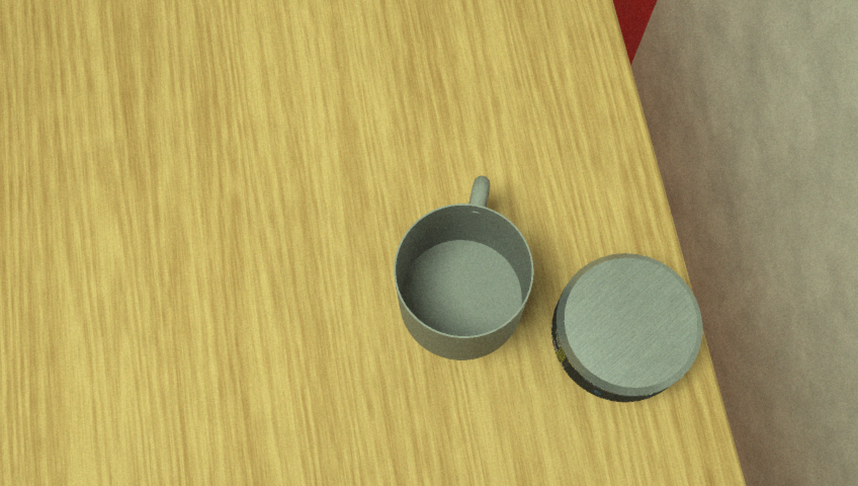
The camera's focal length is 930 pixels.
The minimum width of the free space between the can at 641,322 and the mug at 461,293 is 1.9 cm.
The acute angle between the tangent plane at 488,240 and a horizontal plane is 89°.
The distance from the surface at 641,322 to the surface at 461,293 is 11.1 cm.
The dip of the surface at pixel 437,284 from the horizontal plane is 0°.
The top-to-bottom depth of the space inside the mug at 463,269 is 6.5 cm.
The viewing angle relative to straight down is 18°.
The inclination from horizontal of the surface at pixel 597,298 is 0°.
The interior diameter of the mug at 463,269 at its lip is 7.6 cm.
